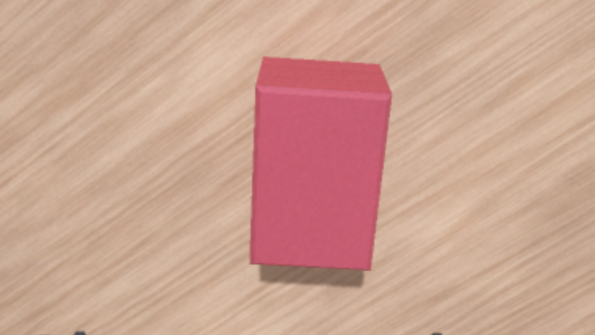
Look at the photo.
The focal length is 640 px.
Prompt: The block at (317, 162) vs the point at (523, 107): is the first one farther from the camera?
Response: no

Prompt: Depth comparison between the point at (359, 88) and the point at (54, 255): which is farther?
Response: point at (54, 255)

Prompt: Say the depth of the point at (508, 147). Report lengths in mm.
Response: 204

